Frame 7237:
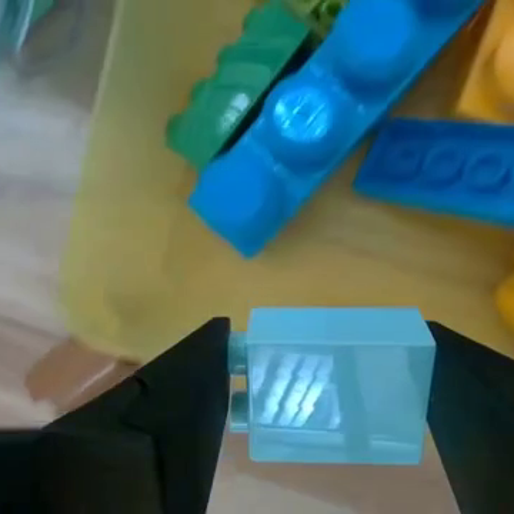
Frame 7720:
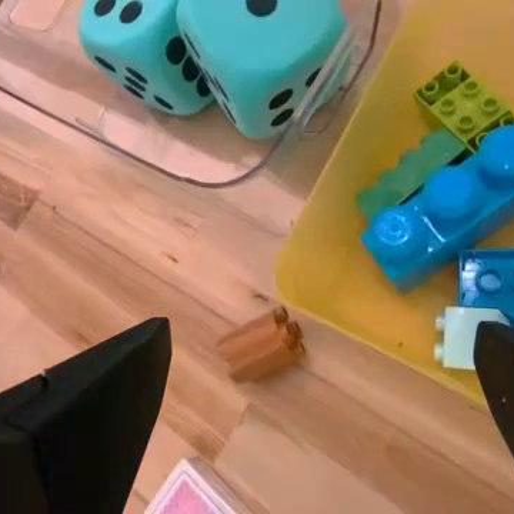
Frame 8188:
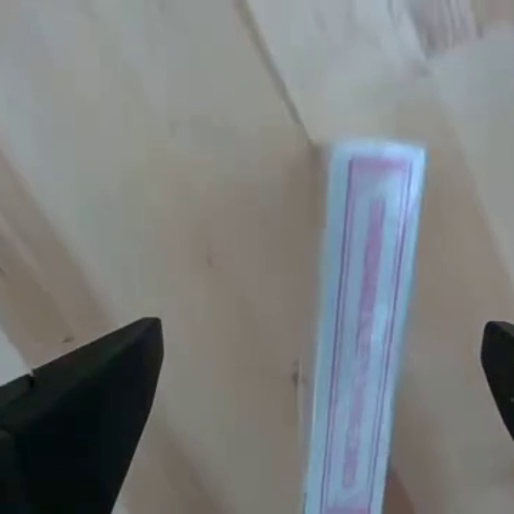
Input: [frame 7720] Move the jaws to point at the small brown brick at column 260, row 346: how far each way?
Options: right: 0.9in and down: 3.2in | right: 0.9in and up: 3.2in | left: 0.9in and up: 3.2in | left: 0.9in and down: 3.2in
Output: left: 0.9in and down: 3.2in
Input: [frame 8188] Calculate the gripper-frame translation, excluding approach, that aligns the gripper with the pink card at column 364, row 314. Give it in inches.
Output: Right: 0.3in and up: 0.4in.
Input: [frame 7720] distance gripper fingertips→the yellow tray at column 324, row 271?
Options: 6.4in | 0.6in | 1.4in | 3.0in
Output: 6.4in
